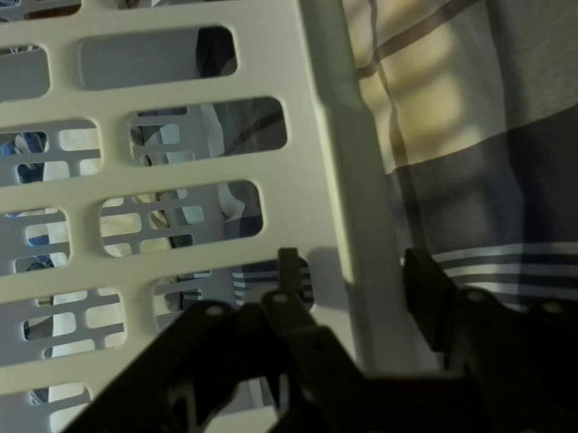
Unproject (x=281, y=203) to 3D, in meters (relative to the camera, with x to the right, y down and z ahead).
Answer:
(-0.003, -0.005, 0.172)

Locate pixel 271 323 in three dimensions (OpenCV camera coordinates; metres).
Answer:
(-0.005, 0.028, 0.114)

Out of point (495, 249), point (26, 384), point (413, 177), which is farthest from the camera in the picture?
point (413, 177)

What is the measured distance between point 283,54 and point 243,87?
0.020 metres

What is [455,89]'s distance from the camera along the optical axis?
0.271 m

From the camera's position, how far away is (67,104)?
6.43 inches

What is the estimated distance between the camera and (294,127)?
17.4cm

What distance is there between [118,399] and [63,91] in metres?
0.125

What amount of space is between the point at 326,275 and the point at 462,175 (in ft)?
0.475

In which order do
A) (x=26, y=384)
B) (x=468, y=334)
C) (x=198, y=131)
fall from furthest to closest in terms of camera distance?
(x=198, y=131), (x=26, y=384), (x=468, y=334)

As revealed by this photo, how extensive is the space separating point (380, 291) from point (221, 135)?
1.181 ft

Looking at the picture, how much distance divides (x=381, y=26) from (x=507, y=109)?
0.364ft

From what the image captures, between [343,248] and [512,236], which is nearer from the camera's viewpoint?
[343,248]

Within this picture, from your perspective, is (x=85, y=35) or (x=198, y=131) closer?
(x=85, y=35)

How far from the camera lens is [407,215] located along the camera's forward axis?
30.6cm

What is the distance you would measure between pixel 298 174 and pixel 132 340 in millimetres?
90

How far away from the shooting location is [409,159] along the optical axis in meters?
0.301

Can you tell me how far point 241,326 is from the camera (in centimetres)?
12.0

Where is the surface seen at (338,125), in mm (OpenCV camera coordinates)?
(19, -35, 170)

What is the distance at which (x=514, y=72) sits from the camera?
0.789 ft

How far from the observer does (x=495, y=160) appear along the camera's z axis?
0.839 feet

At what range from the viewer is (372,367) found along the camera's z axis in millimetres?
163

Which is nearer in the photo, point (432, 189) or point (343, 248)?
point (343, 248)
